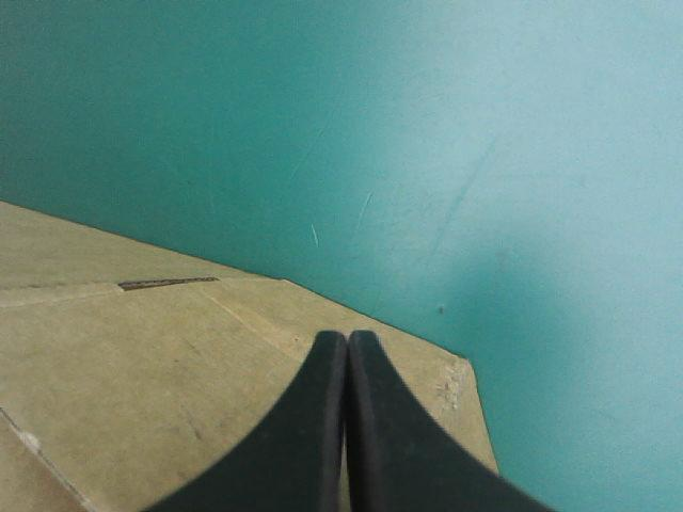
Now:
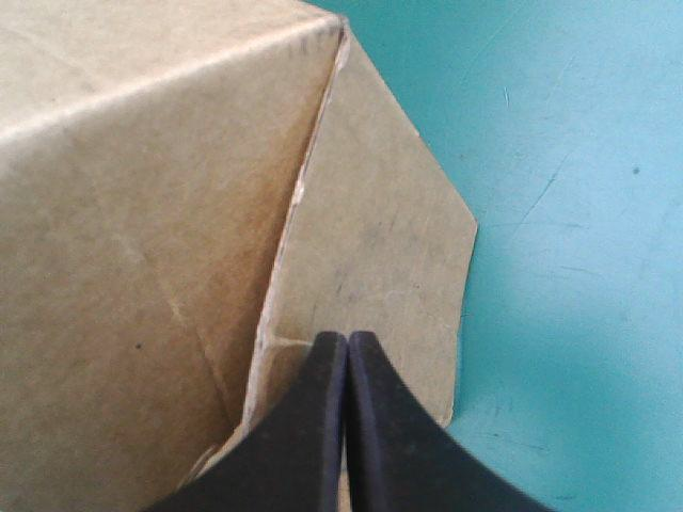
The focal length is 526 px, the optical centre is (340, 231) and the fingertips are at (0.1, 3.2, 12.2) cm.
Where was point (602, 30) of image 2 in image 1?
[392, 165]
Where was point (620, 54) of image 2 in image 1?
[411, 190]
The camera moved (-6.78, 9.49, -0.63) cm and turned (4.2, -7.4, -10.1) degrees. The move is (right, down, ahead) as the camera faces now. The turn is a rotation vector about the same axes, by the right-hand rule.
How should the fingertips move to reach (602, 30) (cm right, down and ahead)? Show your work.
Match in image 1: (392, 165)
Lens distortion: small
Without the rotation = (392, 165) rotated by (-4.2, 7.4, 10.1) degrees = (469, 219)
Shift in y = 219 − 30 = 189 px
Pixels from centre = 219 − 231 = -12 px
Depth = (focal length × move down − pixels from centre × move ahead) / shift = (526 × 9.49 − (-12) × (-0.63)) / 189 = (4991.74 − 7.56) / 189 = 4984.18 / 189 = 26.4 cm
Right of the camera ≈ 12.9 cm
Down from the camera ≈ -9.9 cm
Offset = (right, down, depth) − fingertips = (12.9, -9.9, 26.4) − (0.1, 3.2, 12.2) = (12.8, -13.1, 14.2) cm
Would closing now pinch that exact spot? no
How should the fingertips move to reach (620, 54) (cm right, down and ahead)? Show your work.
Match in image 1: (411, 190)
Lens distortion: small
Without the rotation = (411, 190) rotated by (-4.2, 7.4, 10.1) degrees = (484, 247)
Shift in y = 247 − 54 = 193 px
Pixels from centre = 247 − 231 = 16 px
Depth = (focal length × move down − pixels from centre × move ahead) / shift = (526 × 9.49 − 16 × (-0.63)) / 193 = (4991.74 − (-10.08)) / 193 = 5001.82 / 193 = 25.9 cm
Right of the camera ≈ 13.6 cm
Down from the camera ≈ -8.6 cm
Offset = (right, down, depth) − fingertips = (13.6, -8.6, 25.9) − (0.1, 3.2, 12.2) = (13.5, -11.8, 13.7) cm
Would closing now pinch that exact spot? no
